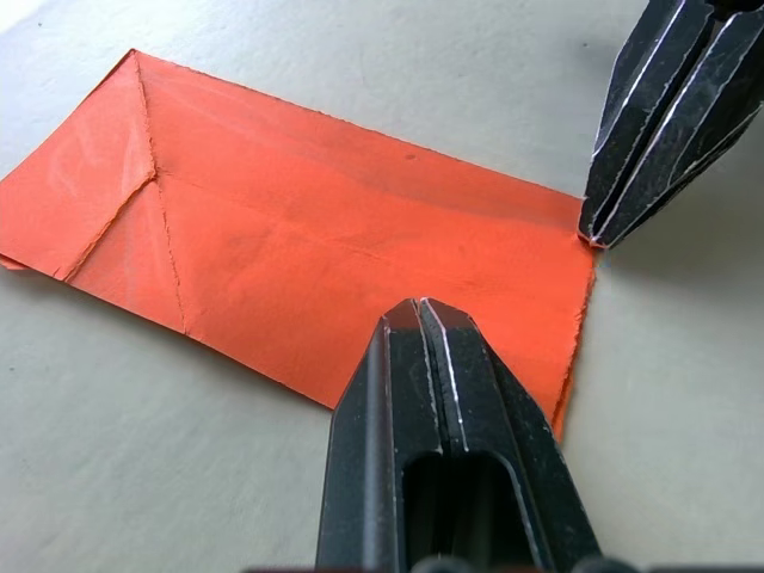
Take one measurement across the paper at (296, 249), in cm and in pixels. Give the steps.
True size ≈ 14.8 cm
Endpoints: (27, 160), (576, 343)
Apparent size = √((576 - 27)² + (343 - 160)²) = 579 px
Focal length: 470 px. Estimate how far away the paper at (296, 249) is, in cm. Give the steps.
Distance from the camera = focal length × true size / apparent size = 470 × 14.8 / 579 = 12.0 cm
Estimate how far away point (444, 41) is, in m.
0.15
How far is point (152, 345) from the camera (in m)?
0.10
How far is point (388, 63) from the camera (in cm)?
14.6
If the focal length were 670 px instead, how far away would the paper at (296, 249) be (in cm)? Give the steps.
Distance from the camera = focal length × true size / apparent size = 670 × 14.8 / 579 = 17.1 cm
